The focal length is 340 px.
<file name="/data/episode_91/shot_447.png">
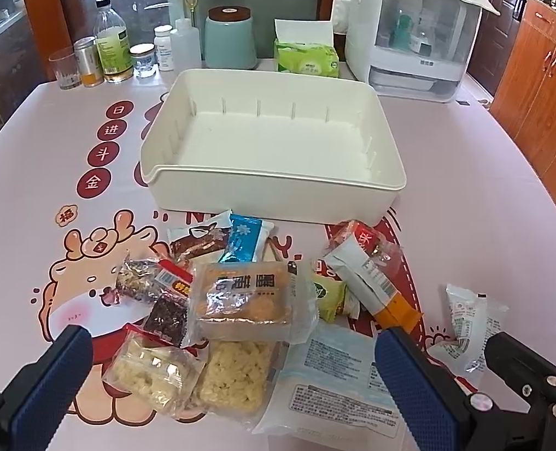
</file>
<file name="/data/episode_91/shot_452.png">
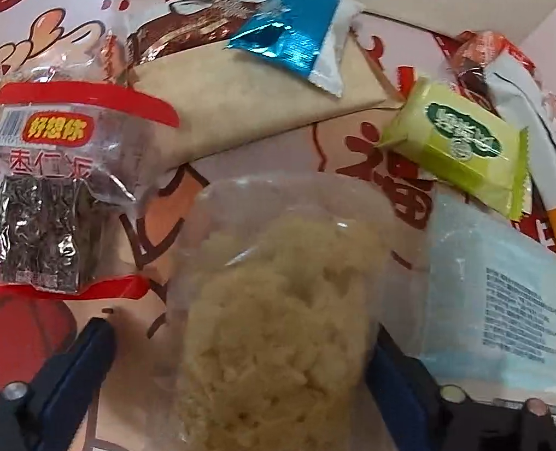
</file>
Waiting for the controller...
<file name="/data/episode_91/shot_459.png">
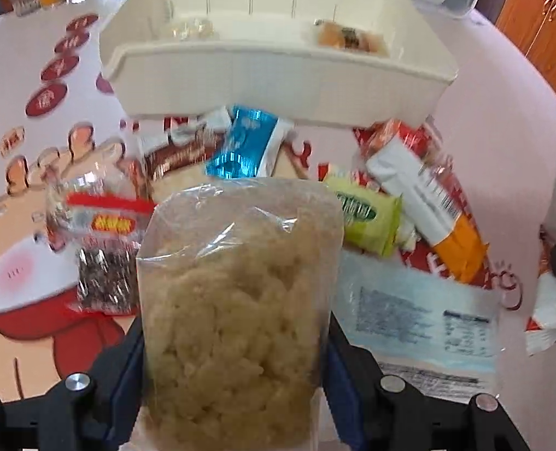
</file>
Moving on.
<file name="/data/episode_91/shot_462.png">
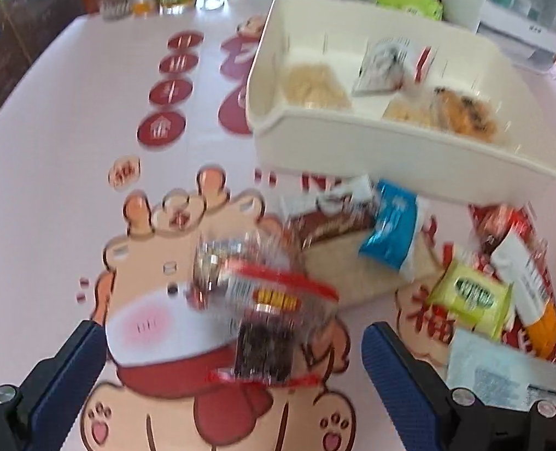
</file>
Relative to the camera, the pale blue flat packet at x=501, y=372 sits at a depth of 0.20 metres.
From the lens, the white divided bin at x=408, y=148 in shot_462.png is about 0.25 metres away.
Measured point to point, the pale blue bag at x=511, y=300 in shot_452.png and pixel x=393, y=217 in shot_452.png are 0.06 metres apart.
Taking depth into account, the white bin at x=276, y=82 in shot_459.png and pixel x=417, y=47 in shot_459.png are 0.18 metres apart.
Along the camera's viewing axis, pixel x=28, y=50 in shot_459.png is 0.35 metres out.
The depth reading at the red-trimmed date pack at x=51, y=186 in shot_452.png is 0.09 metres.
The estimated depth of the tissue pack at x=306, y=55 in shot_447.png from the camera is 0.62 metres.
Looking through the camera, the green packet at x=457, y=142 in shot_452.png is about 0.12 metres away.
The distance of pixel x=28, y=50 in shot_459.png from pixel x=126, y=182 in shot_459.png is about 0.36 metres.
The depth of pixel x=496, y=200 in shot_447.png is 0.49 metres.
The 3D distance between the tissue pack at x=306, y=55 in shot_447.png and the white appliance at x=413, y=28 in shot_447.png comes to 0.23 metres.
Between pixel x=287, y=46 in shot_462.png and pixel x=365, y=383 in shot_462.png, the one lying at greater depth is pixel x=287, y=46 in shot_462.png.
